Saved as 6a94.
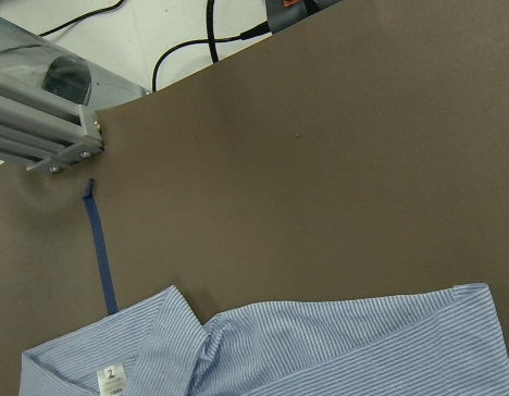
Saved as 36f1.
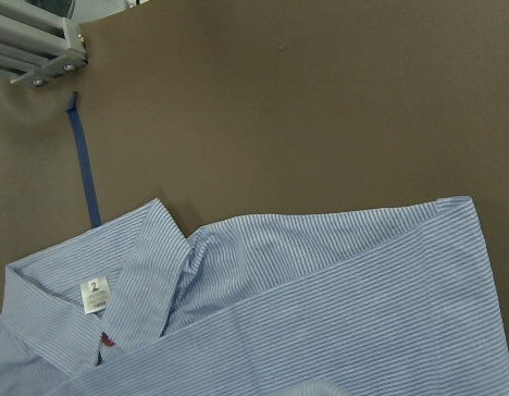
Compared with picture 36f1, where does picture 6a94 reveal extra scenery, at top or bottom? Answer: Top
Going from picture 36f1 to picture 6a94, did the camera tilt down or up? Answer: Up
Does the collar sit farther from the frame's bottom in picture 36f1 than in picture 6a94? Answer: Yes
